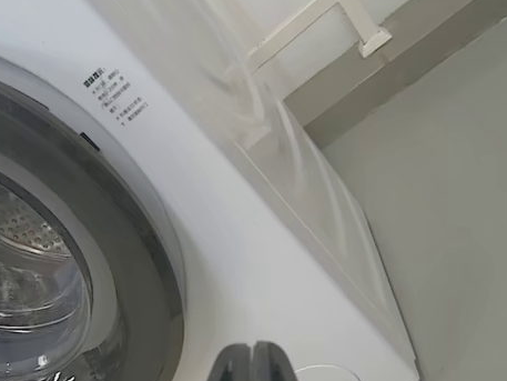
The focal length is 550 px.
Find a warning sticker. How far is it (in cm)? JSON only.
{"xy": [109, 84], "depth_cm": 40.6}
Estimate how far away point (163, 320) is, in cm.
47.9
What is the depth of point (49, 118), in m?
0.383
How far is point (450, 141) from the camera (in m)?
0.906
